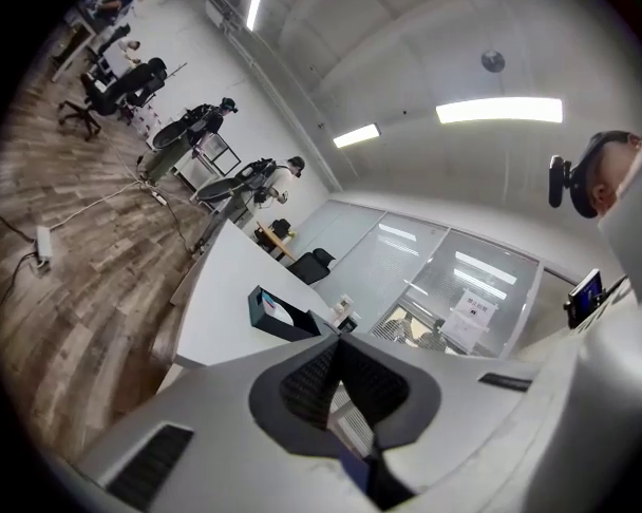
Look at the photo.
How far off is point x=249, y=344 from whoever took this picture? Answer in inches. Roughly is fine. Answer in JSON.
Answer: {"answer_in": 11}
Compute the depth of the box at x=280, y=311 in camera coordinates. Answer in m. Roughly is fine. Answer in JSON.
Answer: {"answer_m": 0.42}
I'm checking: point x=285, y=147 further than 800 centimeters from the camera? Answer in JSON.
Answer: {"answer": false}
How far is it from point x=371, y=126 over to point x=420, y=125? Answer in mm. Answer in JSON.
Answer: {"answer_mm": 961}
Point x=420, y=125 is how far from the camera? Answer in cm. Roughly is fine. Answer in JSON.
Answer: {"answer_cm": 188}
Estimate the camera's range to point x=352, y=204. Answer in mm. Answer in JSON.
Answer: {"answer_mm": 3374}
